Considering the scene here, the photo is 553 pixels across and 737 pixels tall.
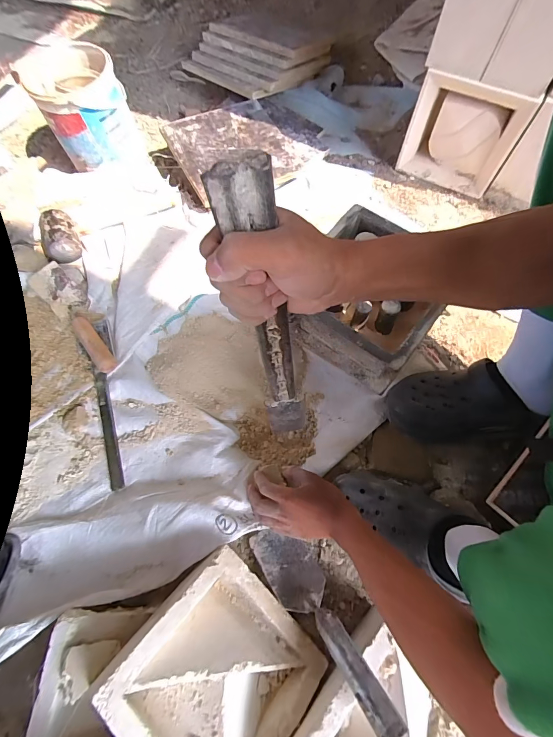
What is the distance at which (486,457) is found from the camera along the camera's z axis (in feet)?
1.922

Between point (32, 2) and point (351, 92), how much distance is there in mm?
986

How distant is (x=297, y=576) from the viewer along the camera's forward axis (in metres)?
0.478

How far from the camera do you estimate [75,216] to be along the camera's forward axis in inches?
28.50

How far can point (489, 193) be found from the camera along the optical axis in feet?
2.441

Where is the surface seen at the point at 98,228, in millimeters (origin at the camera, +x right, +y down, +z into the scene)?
(-378, -297, 730)

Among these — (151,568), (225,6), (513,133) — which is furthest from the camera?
(225,6)

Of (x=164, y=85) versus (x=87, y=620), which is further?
(x=164, y=85)

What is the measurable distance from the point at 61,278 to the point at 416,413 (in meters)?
0.696

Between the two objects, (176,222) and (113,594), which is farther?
(176,222)

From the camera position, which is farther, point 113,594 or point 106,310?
point 106,310

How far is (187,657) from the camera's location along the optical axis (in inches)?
15.60

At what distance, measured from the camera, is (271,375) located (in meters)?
0.370

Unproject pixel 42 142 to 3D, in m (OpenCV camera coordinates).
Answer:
(-0.557, -0.536, 0.815)

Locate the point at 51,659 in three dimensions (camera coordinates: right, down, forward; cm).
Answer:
(-27.1, 34.9, 41.2)

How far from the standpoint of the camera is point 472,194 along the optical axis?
76.3cm

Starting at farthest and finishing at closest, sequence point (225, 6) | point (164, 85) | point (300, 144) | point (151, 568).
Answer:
point (225, 6) → point (164, 85) → point (300, 144) → point (151, 568)

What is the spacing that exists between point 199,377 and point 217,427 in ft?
0.305

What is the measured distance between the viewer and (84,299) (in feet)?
2.226

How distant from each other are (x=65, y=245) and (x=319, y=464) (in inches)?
25.19

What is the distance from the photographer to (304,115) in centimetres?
83.4

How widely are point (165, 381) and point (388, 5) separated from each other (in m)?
1.300

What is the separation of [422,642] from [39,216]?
2.963 feet
